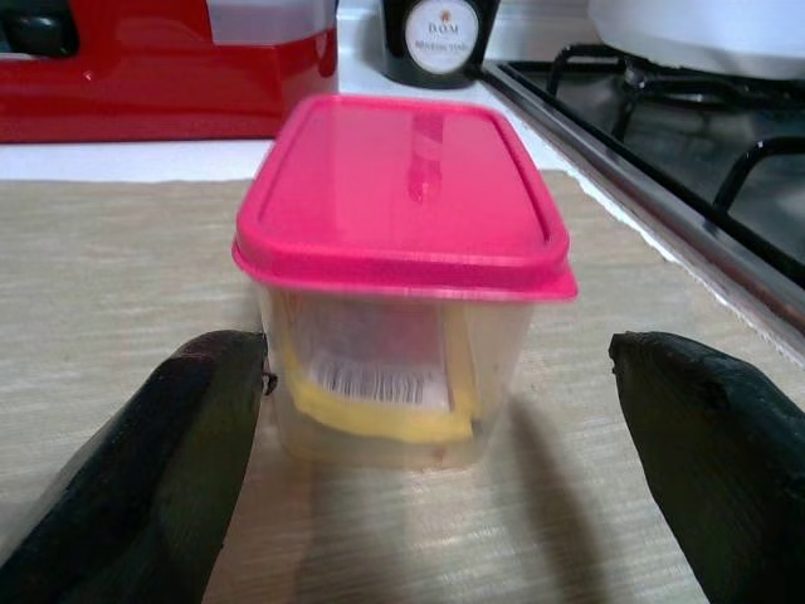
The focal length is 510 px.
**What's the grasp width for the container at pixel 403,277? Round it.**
I'd put it at 0.06 m.

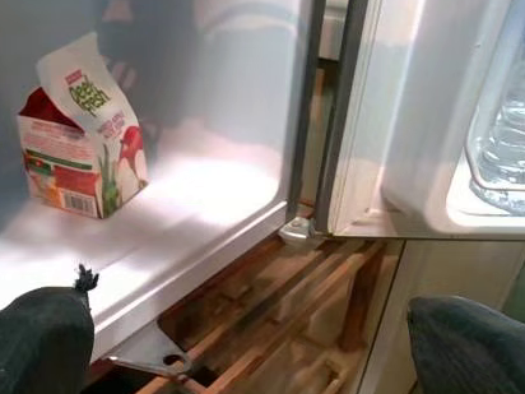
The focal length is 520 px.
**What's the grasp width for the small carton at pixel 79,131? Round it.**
I'd put it at 0.09 m.

